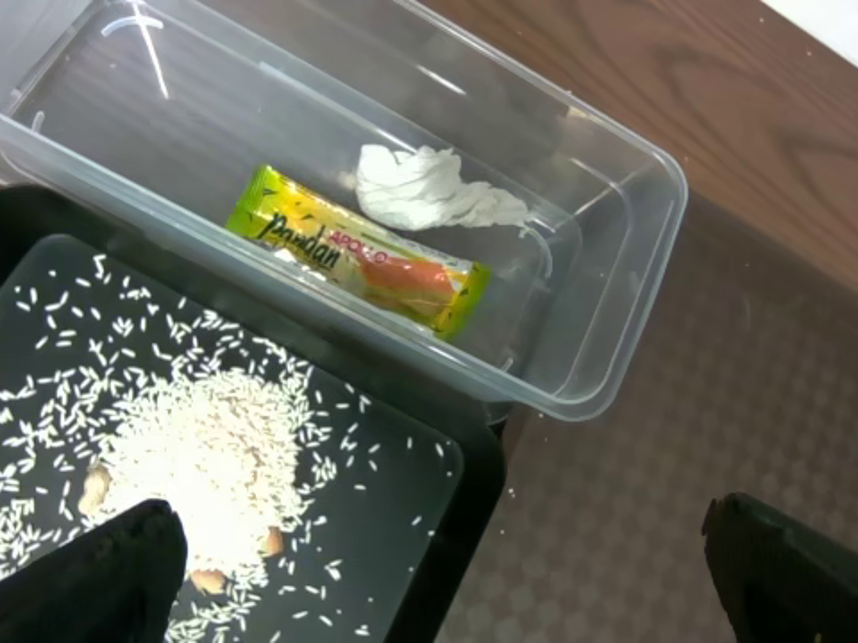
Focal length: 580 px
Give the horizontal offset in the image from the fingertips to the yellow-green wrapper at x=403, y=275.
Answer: 2.0 centimetres to the left
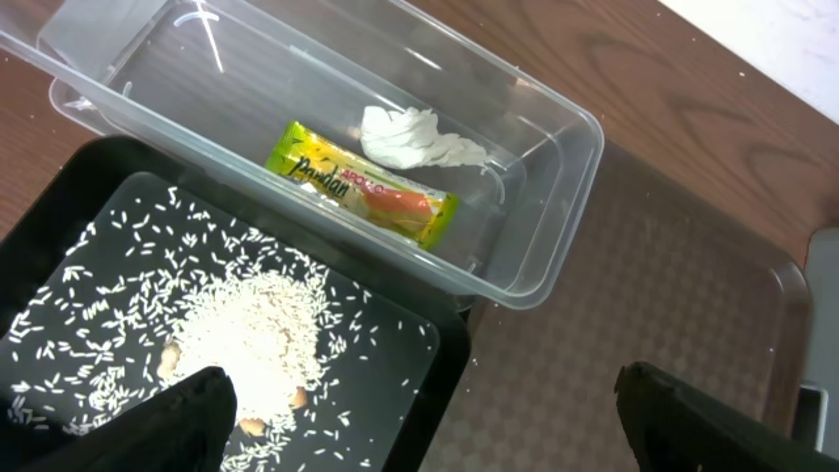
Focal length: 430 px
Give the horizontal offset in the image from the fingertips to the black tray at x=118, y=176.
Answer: 20.3 centimetres to the left
